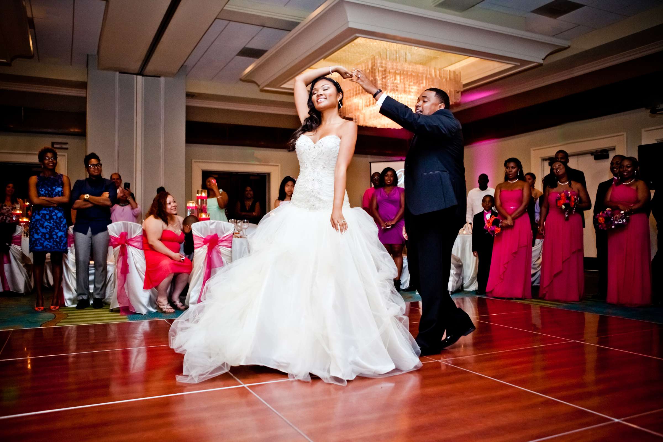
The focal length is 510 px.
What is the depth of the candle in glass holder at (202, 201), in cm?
675.8
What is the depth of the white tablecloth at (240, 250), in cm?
557.4
